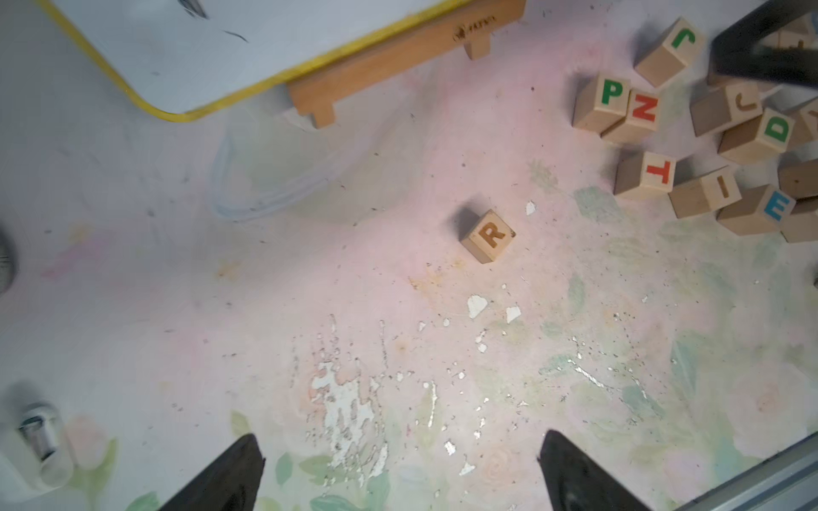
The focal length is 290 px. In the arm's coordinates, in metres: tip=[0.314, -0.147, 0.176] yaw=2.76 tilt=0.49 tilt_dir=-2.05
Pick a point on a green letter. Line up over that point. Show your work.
Green letter: pixel (612, 89)
Going straight down, the gripper lands at: (390, 335)
Offset right in the image ≈ 0.183 m
Offset up in the image ≈ 0.195 m
Image right, in the arm's axes = (cos(yaw), sin(yaw)) = (cos(2.76), sin(2.76)) = (-0.928, 0.372)
Image up, in the arm's axes = (-sin(yaw), cos(yaw)) = (-0.372, -0.928)
Move = offset right × image right + offset up × image up = 0.183 × (-0.928, 0.372) + 0.195 × (-0.372, -0.928) = (-0.242, -0.113) m
Target = tip + move = (0.314, -0.147) + (-0.242, -0.113) = (0.072, -0.260) m
Distance to move = √((-0.242)² + (-0.113)²) = 0.267 m
Lined up before the move (within 0.02 m)? 0.267 ≥ 0.02, so no
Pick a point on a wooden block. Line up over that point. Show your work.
Wooden block: pixel (487, 240)
Going straight down, the gripper lands at: (390, 335)
Offset right in the image ≈ 0.081 m
Offset up in the image ≈ 0.079 m
Image right, in the arm's axes = (cos(yaw), sin(yaw)) = (cos(2.76), sin(2.76)) = (-0.928, 0.372)
Image up, in the arm's axes = (-sin(yaw), cos(yaw)) = (-0.372, -0.928)
Move = offset right × image right + offset up × image up = 0.081 × (-0.928, 0.372) + 0.079 × (-0.372, -0.928) = (-0.105, -0.043) m
Target = tip + move = (0.314, -0.147) + (-0.105, -0.043) = (0.209, -0.190) m
Distance to move = √((-0.105)² + (-0.043)²) = 0.113 m
Lined up before the move (within 0.02 m)? 0.113 ≥ 0.02, so no
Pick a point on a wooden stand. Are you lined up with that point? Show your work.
Wooden stand: pixel (464, 27)
Going straight down, the gripper lands at: (390, 335)
Offset right in the image ≈ 0.053 m
Offset up in the image ≈ 0.222 m
Image right, in the arm's axes = (cos(yaw), sin(yaw)) = (cos(2.76), sin(2.76)) = (-0.928, 0.372)
Image up, in the arm's axes = (-sin(yaw), cos(yaw)) = (-0.372, -0.928)
Move = offset right × image right + offset up × image up = 0.053 × (-0.928, 0.372) + 0.222 × (-0.372, -0.928) = (-0.132, -0.186) m
Target = tip + move = (0.314, -0.147) + (-0.132, -0.186) = (0.182, -0.333) m
Distance to move = √((-0.132)² + (-0.186)²) = 0.228 m
Lined up (within 0.02 m)? 0.228 ≥ 0.02, so no
